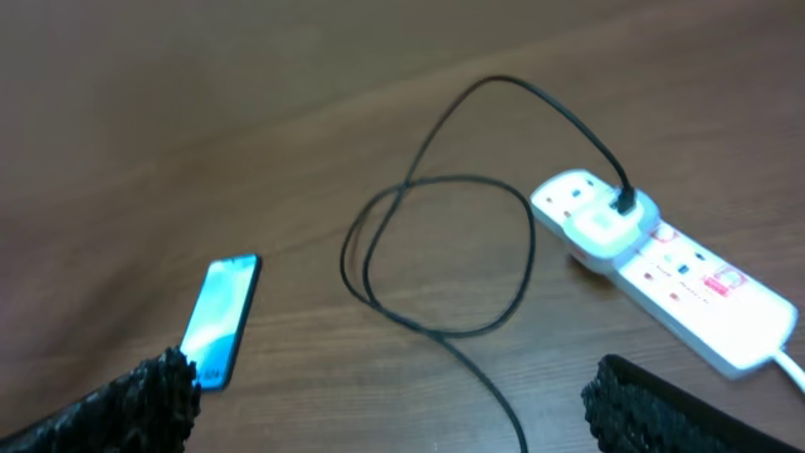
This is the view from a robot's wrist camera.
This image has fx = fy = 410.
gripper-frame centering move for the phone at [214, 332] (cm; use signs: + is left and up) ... (20, -22)
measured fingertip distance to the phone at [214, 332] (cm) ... 41
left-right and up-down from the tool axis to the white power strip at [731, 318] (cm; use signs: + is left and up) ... (-23, -10)
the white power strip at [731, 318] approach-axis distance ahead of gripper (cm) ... 15
